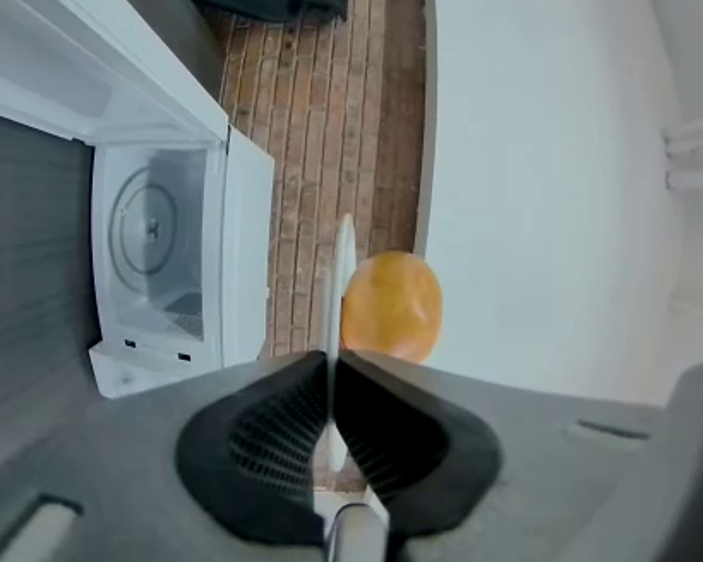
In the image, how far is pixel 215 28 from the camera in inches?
21.93

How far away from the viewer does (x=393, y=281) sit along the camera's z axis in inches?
5.44

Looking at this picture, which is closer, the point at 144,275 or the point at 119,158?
the point at 119,158

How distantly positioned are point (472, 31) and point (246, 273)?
95.3 cm

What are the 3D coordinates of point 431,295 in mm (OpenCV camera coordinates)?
(44, 9, 143)

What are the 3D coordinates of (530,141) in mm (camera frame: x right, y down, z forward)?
(580, -414, 656)

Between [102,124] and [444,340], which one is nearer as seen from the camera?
[102,124]

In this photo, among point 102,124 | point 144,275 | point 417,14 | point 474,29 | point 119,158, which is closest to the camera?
point 102,124

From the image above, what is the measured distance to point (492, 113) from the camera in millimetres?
623

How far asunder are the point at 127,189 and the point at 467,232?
809mm

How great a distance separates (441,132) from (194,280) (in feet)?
2.479

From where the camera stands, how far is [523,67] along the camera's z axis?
584 mm

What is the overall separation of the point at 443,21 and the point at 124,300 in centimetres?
108.6

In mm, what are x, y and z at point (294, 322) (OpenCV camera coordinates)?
(-195, 147, 885)

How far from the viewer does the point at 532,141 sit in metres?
0.657

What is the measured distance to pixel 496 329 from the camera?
819mm

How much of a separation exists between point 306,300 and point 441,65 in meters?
0.853

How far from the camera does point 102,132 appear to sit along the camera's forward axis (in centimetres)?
21.6

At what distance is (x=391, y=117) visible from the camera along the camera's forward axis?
72.3cm

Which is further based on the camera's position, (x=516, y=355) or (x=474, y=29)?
(x=516, y=355)

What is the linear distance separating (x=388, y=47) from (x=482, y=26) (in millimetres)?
327

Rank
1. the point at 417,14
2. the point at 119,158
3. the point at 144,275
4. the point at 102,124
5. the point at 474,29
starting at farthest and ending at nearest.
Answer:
1. the point at 417,14
2. the point at 474,29
3. the point at 144,275
4. the point at 119,158
5. the point at 102,124

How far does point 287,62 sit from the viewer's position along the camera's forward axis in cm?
63.9
